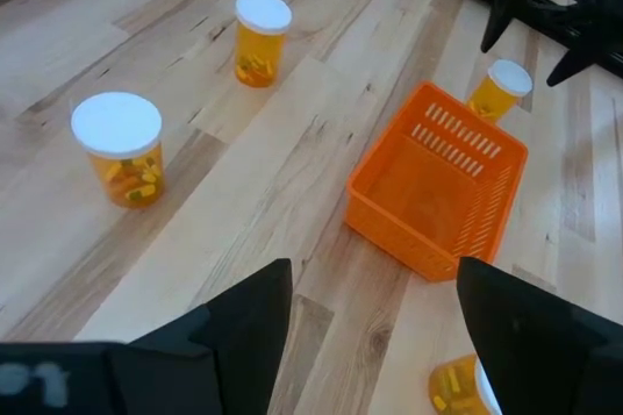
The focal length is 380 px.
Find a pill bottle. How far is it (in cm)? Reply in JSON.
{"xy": [115, 120], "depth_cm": 21.0}
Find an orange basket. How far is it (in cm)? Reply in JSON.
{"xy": [432, 181], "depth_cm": 35.4}
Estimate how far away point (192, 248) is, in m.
0.26
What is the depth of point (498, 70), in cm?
36.4
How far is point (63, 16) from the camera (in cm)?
31.7
